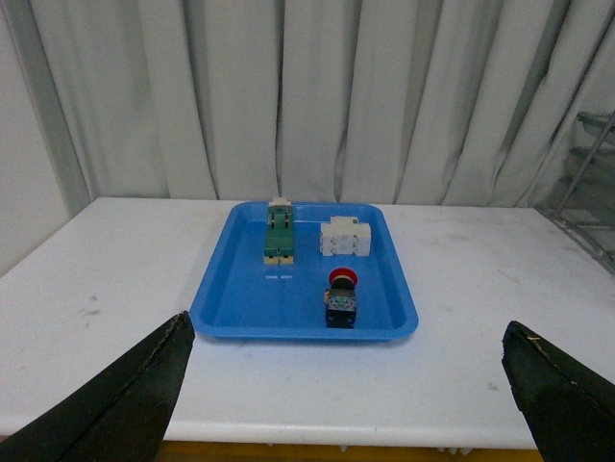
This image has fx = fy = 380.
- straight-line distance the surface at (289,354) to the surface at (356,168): 39.3 cm
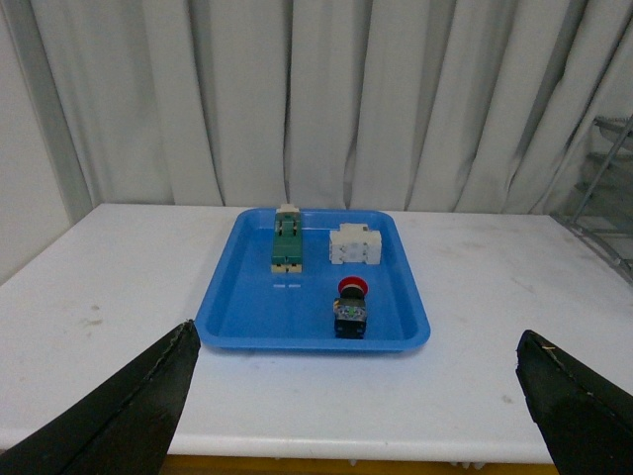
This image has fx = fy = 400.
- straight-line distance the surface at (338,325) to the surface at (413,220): 35.1 cm
